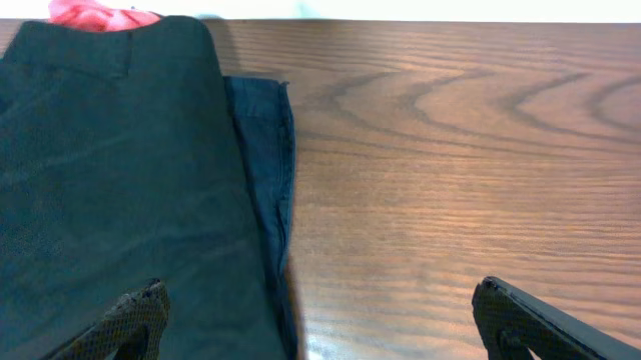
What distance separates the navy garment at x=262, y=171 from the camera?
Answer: Roughly 28 cm
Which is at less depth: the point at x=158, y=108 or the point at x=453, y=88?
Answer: The point at x=158, y=108
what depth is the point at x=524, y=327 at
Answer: Roughly 7 cm
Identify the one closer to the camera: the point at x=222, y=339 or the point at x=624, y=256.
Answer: The point at x=222, y=339
